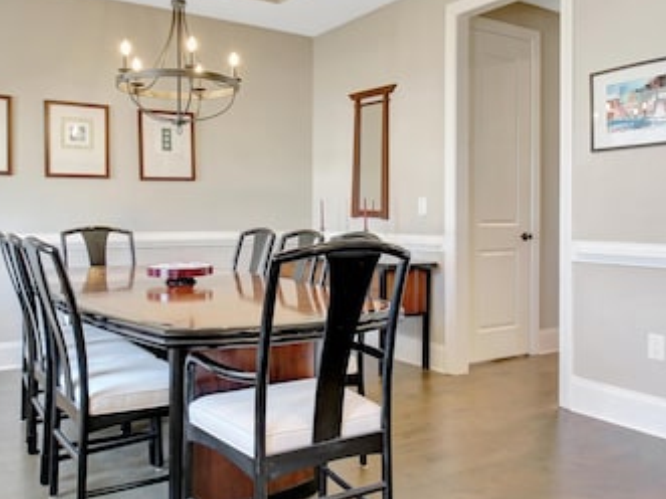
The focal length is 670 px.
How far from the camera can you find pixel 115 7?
4.69 m

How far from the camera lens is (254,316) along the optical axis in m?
2.09

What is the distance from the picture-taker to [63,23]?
14.8ft

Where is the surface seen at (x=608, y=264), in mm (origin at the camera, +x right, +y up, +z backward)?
(1378, -74, -3375)

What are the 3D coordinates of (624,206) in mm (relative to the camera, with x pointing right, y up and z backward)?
(1420, 212, -3285)

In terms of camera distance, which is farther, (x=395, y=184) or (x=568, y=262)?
(x=395, y=184)

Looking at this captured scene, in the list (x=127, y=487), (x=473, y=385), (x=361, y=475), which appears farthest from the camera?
(x=473, y=385)

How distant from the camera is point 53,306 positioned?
2.23m

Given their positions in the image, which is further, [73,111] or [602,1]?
[73,111]

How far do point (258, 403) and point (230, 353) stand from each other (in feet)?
2.08

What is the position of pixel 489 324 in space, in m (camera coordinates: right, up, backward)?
(1.10, -0.53, -4.73)

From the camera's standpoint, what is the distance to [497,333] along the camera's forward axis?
15.6 ft

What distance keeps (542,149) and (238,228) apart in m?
2.45

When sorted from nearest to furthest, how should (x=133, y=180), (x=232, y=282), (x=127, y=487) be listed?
(x=127, y=487)
(x=232, y=282)
(x=133, y=180)

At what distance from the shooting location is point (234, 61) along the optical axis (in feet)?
10.4

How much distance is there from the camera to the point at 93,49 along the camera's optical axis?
15.2 ft

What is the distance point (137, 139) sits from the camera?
487 cm

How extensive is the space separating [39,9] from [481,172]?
324 centimetres

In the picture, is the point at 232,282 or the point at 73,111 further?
the point at 73,111

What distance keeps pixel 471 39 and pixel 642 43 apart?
1.58 m

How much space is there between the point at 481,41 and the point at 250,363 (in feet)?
10.8

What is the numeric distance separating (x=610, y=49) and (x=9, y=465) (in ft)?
11.0

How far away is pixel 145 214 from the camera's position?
4911mm
